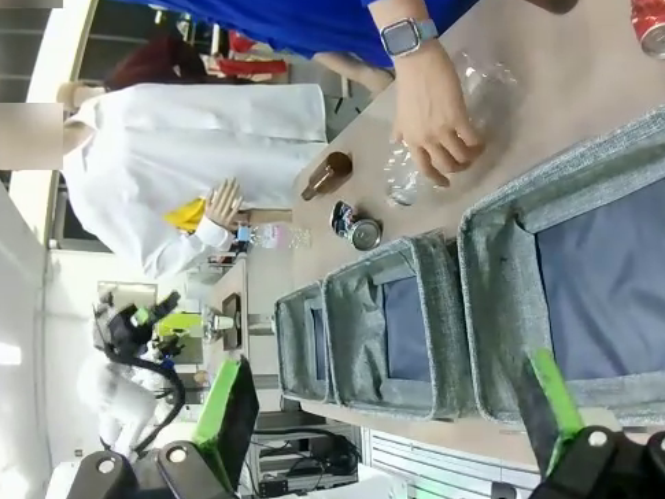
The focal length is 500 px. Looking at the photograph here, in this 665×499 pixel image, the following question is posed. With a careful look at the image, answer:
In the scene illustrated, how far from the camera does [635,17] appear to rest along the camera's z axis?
1.107 feet

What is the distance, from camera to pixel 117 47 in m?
5.125

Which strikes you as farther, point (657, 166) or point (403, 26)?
point (403, 26)

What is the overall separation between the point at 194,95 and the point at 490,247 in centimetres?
102.2

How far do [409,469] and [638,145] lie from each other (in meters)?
0.848

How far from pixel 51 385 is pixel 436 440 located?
5.399 meters

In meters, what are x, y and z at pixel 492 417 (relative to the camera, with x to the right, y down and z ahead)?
(0.154, 0.165, 0.448)

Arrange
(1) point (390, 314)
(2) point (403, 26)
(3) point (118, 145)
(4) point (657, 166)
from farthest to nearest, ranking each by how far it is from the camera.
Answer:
(3) point (118, 145) > (1) point (390, 314) > (2) point (403, 26) > (4) point (657, 166)

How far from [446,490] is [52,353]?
5.329 metres

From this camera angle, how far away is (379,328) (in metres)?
0.803

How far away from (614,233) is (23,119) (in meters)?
1.289

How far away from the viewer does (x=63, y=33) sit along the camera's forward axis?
4.771 m

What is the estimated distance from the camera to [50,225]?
5.154 metres

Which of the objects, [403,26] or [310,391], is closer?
[403,26]

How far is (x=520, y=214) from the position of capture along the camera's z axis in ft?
1.641

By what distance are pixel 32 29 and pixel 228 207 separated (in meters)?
5.079

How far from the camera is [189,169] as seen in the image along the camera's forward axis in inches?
48.95

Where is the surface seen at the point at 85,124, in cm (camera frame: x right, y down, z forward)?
(-67.7, -33.3, 120.8)

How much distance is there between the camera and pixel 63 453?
4.537 m

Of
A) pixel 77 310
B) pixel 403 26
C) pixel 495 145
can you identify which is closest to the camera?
pixel 403 26

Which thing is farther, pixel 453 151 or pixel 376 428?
pixel 376 428

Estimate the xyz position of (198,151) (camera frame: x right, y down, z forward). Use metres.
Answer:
(-0.350, -0.250, 1.235)

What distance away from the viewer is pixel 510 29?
0.547 m
